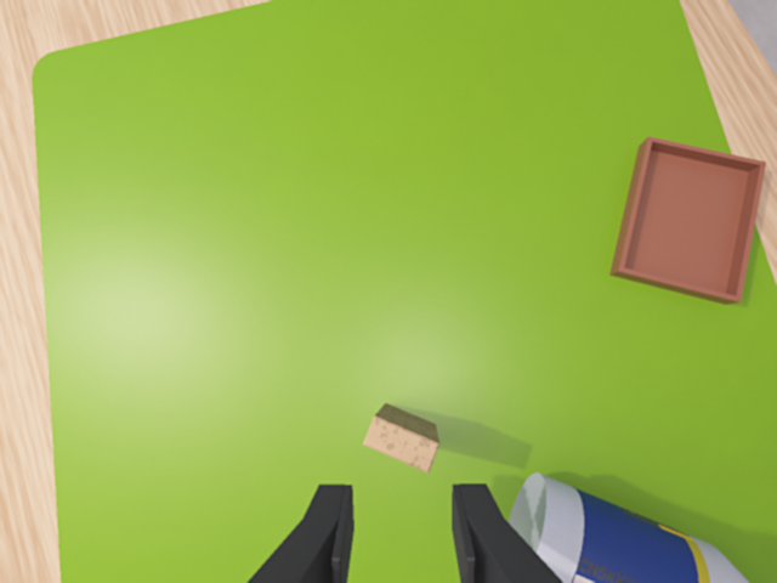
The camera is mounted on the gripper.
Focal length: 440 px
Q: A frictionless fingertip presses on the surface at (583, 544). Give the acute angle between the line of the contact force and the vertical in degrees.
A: 21 degrees
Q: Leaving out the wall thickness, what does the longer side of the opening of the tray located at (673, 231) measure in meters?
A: 0.068 m
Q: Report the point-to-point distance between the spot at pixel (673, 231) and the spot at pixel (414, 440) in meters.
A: 0.170 m
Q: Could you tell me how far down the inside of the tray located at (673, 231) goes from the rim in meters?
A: 0.008 m
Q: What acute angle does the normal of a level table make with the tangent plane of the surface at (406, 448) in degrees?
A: 90 degrees
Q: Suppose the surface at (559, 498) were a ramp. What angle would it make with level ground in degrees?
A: 56 degrees
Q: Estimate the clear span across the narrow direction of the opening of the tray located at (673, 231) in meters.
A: 0.052 m
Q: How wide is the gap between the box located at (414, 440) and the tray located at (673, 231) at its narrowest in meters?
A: 0.117 m
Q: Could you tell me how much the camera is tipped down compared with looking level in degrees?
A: 80 degrees
